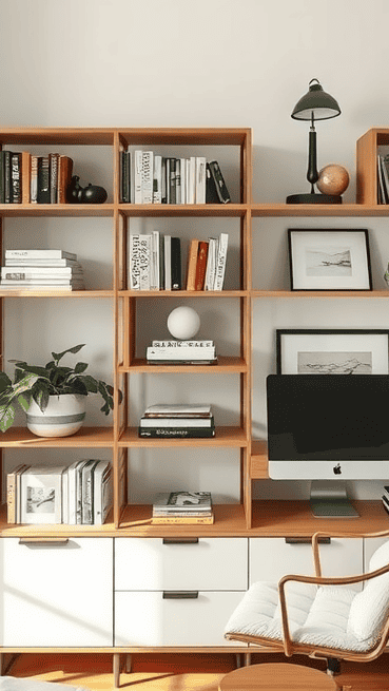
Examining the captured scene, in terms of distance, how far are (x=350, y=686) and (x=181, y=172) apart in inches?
80.0

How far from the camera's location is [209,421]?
333 centimetres

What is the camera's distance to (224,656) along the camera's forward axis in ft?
11.6

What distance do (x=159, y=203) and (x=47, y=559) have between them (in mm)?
1433

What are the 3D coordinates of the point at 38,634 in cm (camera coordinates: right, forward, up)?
(-59, 329, -109)

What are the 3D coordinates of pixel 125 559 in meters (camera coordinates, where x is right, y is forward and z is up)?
(-0.26, 3.28, -0.82)

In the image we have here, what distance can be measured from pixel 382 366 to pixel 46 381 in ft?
4.57

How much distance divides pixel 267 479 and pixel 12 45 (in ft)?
7.01

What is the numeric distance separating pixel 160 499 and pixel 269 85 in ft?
5.88

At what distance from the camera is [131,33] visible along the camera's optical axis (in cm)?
354

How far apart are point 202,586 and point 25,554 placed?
69cm

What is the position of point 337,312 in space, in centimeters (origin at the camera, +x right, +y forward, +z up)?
(62, 359, 14)

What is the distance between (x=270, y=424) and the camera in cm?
329

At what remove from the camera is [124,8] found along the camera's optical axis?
3533mm

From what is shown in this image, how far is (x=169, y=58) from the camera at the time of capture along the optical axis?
11.6ft

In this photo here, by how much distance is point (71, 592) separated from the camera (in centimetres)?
329

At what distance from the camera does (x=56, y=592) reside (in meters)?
3.30

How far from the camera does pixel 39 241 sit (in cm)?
362
